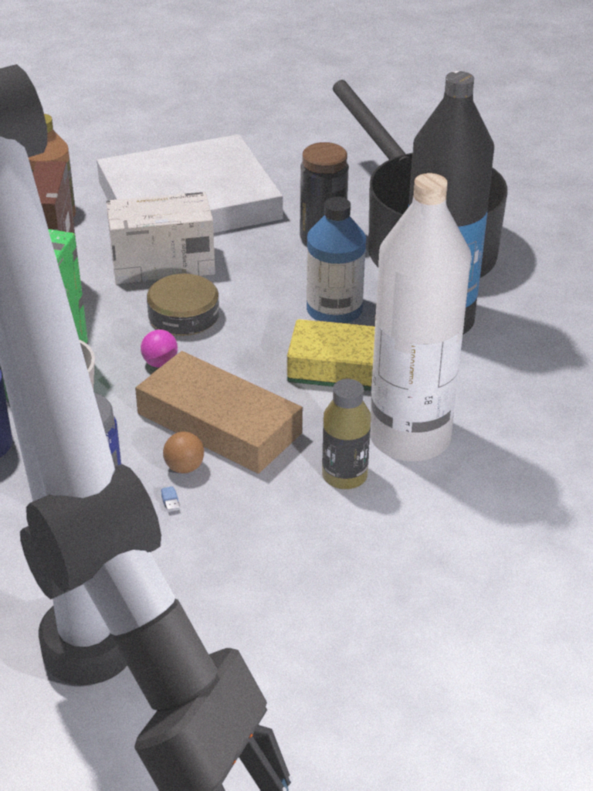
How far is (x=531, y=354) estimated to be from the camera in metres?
1.546

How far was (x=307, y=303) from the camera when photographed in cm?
159.6

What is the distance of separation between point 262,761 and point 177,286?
2.446ft

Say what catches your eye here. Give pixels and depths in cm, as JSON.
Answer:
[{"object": "plug", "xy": [170, 498], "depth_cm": 134.7}, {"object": "bottle", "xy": [336, 265], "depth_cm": 153.1}]

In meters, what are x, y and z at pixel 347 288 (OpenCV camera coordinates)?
(0.059, -0.124, 1.555)

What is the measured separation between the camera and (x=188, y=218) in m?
1.614

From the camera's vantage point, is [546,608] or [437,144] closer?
[546,608]

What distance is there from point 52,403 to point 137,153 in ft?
3.253

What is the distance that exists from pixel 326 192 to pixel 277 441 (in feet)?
1.294

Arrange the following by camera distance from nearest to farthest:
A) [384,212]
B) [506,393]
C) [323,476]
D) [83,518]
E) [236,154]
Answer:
1. [83,518]
2. [323,476]
3. [506,393]
4. [384,212]
5. [236,154]

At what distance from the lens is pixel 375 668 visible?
1.196 m

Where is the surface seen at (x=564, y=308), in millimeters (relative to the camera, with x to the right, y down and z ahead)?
(323, -105, 1614)

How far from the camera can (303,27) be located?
7.251ft

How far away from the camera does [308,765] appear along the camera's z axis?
1118 millimetres

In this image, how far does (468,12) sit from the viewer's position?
2258mm

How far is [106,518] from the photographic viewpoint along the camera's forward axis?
2.878ft

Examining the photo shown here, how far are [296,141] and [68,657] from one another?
98.3 cm

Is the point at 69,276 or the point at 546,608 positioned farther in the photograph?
the point at 69,276
